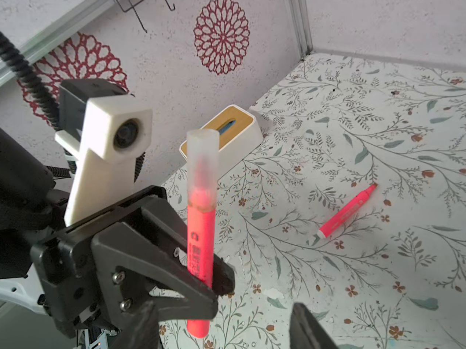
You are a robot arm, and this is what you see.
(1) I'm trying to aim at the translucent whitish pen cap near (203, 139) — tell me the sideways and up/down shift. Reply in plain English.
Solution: The sideways and vertical offset from the gripper's axis to the translucent whitish pen cap near (203, 139) is 0.8 cm to the left and 5.2 cm up.
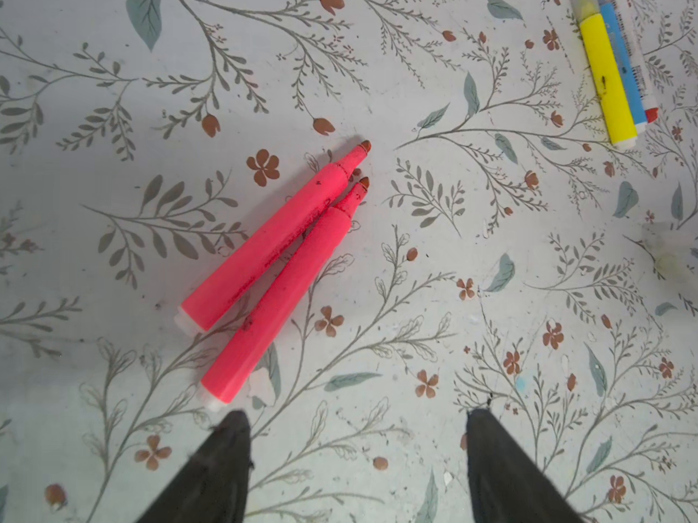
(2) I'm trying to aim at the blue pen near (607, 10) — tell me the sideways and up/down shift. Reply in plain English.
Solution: The sideways and vertical offset from the gripper's axis to the blue pen near (607, 10) is 19.6 cm to the right and 9.6 cm up.
